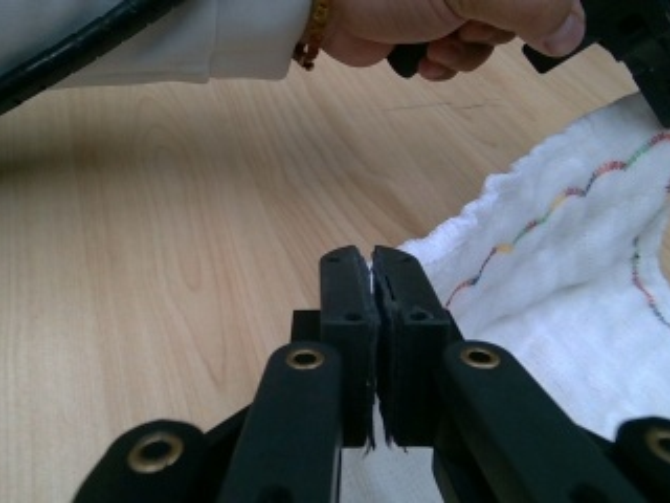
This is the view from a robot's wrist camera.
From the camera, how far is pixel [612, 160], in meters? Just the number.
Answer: 0.21
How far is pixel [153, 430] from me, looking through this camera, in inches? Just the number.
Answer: 2
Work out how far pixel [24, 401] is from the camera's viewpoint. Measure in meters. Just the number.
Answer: 0.17
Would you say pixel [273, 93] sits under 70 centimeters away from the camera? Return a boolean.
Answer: true
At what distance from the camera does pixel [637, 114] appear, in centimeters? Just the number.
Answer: 22
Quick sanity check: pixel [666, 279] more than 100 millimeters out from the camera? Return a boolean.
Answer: true
